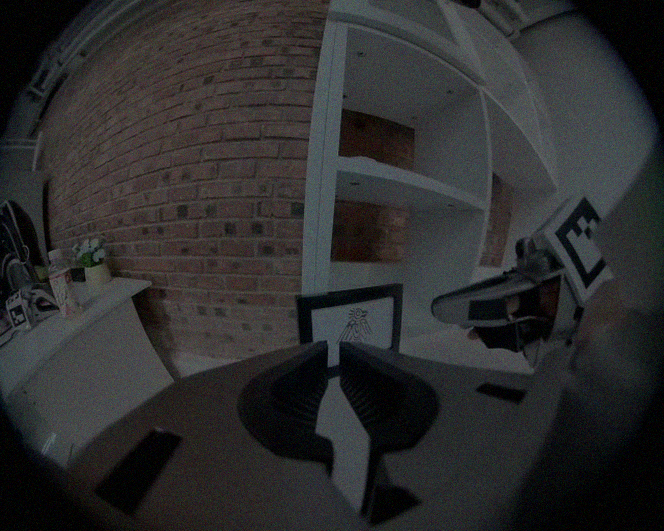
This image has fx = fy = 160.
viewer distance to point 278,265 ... 48 centimetres.
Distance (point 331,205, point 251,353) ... 69 centimetres.
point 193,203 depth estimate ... 37 centimetres.
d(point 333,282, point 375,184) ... 30 centimetres.
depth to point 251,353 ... 56 centimetres.
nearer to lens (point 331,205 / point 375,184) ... Point 331,205.
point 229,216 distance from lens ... 41 centimetres.
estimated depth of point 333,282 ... 44 centimetres.
